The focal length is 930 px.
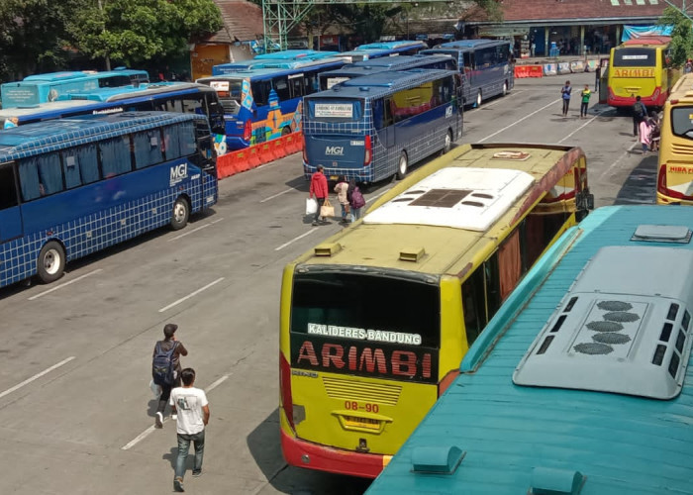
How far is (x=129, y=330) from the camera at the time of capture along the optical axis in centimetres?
1719

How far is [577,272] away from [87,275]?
13632 millimetres

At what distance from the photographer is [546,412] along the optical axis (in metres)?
6.75

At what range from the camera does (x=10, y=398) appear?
14.3m

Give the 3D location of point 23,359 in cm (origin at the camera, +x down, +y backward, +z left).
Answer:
(192, -1595, 553)

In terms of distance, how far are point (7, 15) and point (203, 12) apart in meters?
13.3

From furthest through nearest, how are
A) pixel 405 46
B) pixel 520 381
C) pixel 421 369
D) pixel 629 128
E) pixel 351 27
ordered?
pixel 351 27, pixel 405 46, pixel 629 128, pixel 421 369, pixel 520 381

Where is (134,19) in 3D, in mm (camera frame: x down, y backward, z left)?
(-12203, -49844, 11356)

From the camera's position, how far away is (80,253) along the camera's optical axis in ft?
69.6

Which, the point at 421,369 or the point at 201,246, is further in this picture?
the point at 201,246

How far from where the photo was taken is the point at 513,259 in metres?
11.9

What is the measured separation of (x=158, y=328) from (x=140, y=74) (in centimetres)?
2965

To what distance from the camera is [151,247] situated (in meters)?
23.3

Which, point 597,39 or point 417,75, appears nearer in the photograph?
point 417,75

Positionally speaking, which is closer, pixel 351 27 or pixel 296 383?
pixel 296 383

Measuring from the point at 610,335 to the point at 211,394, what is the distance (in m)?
7.87

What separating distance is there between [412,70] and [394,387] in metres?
24.6

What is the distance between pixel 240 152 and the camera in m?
32.9

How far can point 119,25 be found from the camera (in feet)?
165

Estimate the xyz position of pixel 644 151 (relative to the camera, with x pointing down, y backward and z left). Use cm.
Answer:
(-338, -3300, -1057)

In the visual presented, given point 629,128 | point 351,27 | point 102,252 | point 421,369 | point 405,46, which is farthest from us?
point 351,27

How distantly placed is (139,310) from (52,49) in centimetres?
3244

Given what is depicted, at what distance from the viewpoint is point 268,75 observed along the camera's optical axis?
35688 mm
